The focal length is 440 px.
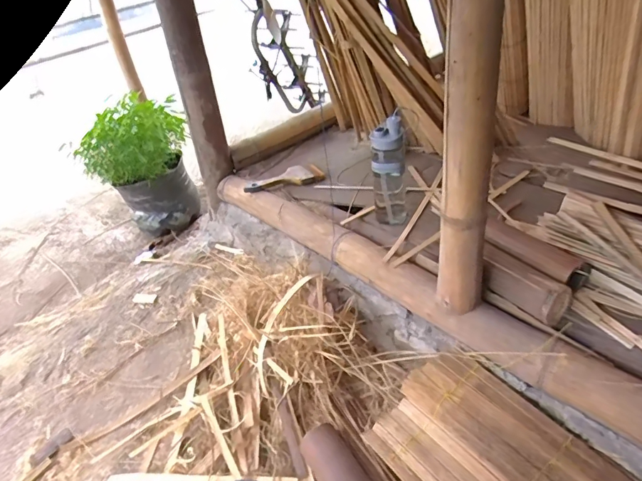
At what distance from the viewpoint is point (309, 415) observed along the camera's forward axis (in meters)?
0.830

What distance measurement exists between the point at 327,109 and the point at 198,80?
429 millimetres

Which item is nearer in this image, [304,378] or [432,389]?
[432,389]

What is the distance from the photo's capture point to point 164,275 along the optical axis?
1207 millimetres

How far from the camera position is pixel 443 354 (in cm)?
75.1

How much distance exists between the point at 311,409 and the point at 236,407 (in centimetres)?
14.2

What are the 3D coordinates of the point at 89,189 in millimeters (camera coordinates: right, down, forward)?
(-970, -213, 1832)

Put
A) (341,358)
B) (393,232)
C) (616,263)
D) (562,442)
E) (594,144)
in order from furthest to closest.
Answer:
(594,144)
(393,232)
(341,358)
(616,263)
(562,442)

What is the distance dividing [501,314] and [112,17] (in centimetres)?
205.1

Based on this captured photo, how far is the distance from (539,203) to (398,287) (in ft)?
1.420

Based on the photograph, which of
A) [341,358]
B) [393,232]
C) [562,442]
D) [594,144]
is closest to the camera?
[562,442]

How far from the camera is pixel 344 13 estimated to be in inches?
38.14

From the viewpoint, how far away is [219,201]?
50.48 inches

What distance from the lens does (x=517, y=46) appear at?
3.860 ft

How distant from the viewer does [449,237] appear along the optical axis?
0.689 metres

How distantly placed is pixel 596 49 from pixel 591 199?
35.9 cm

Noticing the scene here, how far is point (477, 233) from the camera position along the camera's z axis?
0.682 m

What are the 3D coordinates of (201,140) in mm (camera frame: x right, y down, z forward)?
(-325, -271, 1185)

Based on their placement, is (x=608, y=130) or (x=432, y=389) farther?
(x=608, y=130)

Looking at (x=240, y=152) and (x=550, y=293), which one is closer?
(x=550, y=293)

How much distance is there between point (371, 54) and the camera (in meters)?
1.025

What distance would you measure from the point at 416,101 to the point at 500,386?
2.189 ft

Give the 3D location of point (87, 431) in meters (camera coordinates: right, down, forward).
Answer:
(-0.464, 0.381, 0.871)
